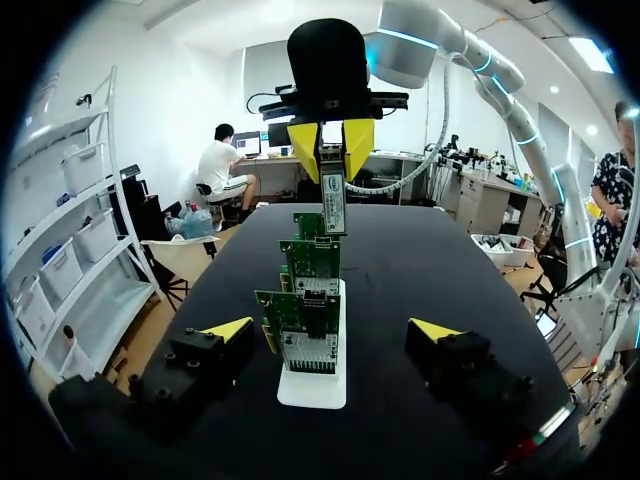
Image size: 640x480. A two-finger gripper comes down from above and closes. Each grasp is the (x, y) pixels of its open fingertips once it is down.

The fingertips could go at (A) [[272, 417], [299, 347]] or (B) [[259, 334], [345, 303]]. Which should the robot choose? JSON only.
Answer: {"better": "B", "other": "misses"}

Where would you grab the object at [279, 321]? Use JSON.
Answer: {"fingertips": [[251, 329], [352, 307]]}

